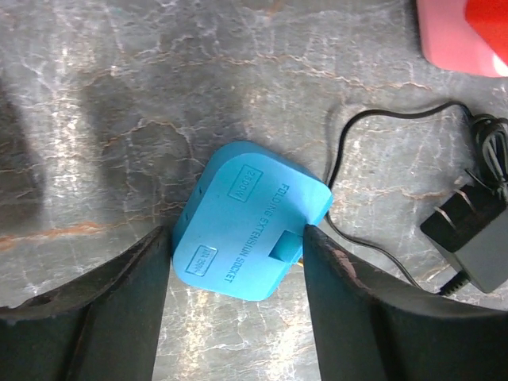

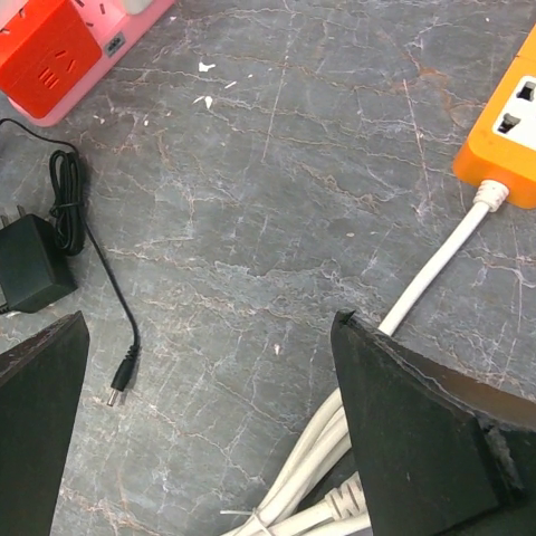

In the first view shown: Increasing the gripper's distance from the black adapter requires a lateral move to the left.
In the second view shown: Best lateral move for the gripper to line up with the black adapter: left.
